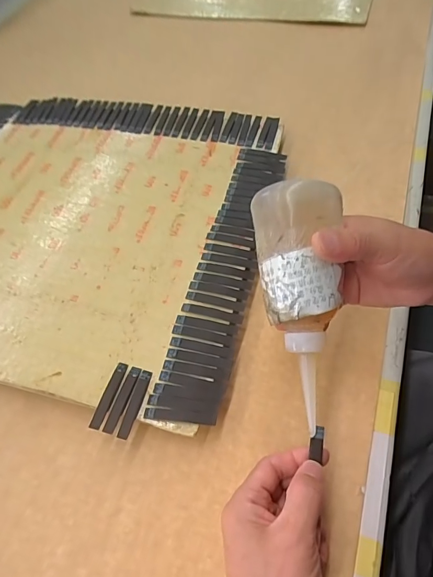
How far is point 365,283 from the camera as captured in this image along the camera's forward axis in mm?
313

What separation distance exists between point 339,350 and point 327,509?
0.131 meters

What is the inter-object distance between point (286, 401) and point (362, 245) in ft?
0.518

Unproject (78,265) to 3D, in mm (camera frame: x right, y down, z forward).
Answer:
(-147, -25, 418)

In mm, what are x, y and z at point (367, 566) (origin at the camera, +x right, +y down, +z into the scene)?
(108, 198, 279)

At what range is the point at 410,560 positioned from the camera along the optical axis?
1.236 feet

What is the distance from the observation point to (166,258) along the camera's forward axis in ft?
1.365

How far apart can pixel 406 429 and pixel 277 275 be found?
0.322 meters

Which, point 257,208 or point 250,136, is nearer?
point 257,208

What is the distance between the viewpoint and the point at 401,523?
1.333 ft

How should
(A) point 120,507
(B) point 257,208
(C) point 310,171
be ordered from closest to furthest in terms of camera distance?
1. (B) point 257,208
2. (A) point 120,507
3. (C) point 310,171

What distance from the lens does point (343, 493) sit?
0.996ft

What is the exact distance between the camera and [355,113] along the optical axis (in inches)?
21.32

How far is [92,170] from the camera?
49.2 cm

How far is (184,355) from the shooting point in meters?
0.354

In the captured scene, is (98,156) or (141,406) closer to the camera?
(141,406)

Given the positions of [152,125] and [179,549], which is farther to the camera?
[152,125]

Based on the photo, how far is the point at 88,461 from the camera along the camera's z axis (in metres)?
0.333

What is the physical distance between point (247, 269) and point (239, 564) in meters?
0.250

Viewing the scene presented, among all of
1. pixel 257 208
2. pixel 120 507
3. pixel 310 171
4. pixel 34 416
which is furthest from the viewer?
pixel 310 171

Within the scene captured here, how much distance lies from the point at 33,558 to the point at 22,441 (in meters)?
0.091

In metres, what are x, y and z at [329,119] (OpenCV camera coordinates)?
(0.156, -0.233, 0.540)

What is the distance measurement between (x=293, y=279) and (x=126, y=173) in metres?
0.310
